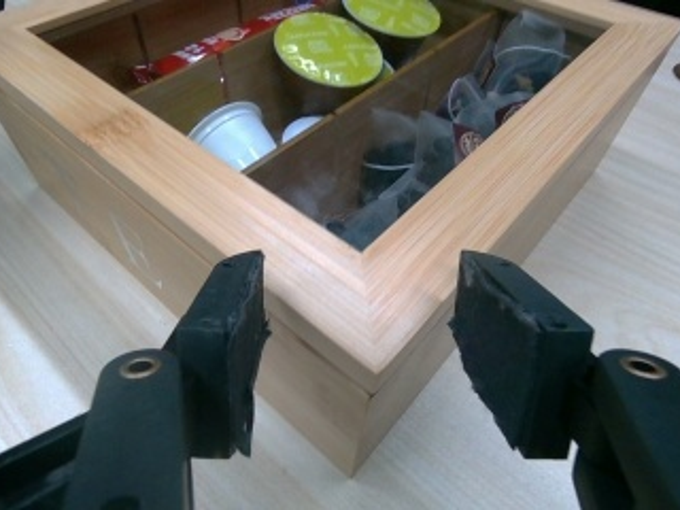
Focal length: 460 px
| the spot at (x=200, y=253) z distance from camera | 5.0 in |
| 3D dist the spot at (x=143, y=171) to the spot at (x=130, y=69) | 5.8 in |
| 3D distance between the spot at (x=304, y=243) and the spot at (x=676, y=45) | 16.9 in |
| which farther the spot at (x=676, y=45) vs the spot at (x=387, y=334) | the spot at (x=676, y=45) |
